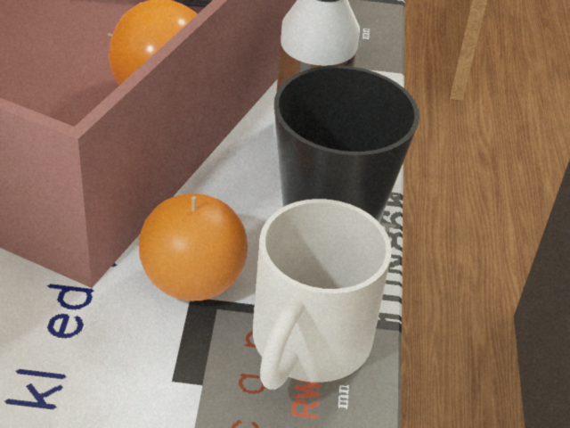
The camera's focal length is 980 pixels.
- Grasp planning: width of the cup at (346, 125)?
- 8.0 centimetres
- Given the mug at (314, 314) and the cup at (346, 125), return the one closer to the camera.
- the mug
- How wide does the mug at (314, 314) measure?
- 7.1 centimetres
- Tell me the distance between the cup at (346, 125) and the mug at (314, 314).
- 17.2 centimetres
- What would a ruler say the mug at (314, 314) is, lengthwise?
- 10.5 centimetres
